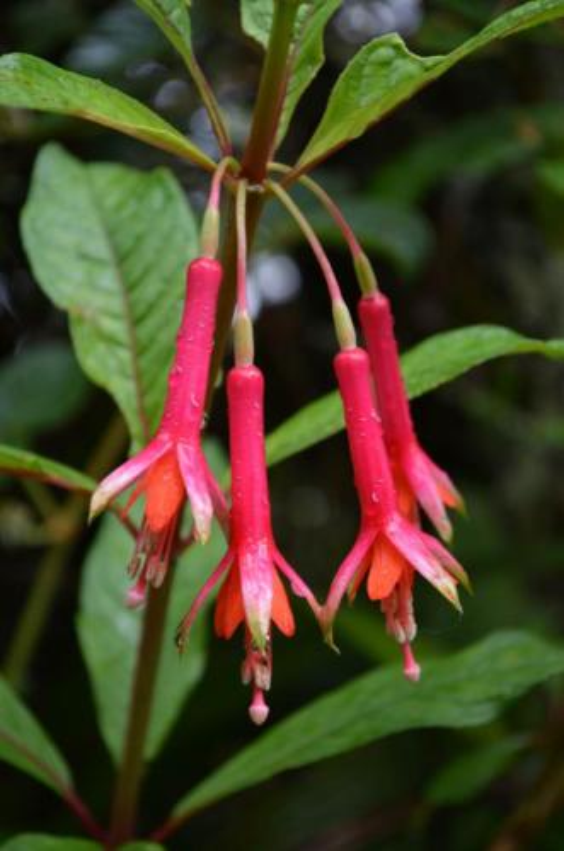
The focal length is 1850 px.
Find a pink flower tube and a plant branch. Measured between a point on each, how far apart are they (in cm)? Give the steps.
Pink flower tube: pixel (249, 547), depth ≈ 30.1 cm
Plant branch: pixel (138, 713), depth ≈ 34.5 cm
Difference across the image ≈ 4.0 cm
Depth difference = 34.5 − 30.1 = 4.4 cm
Straight-line distance = √(difference across the image² + depth difference²) = √(4.0² + 4.4²) = 5.9 cm
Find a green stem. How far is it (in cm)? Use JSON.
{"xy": [220, 334], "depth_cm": 32.2}
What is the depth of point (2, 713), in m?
0.358
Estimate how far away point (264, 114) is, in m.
0.302
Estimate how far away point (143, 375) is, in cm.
35.8
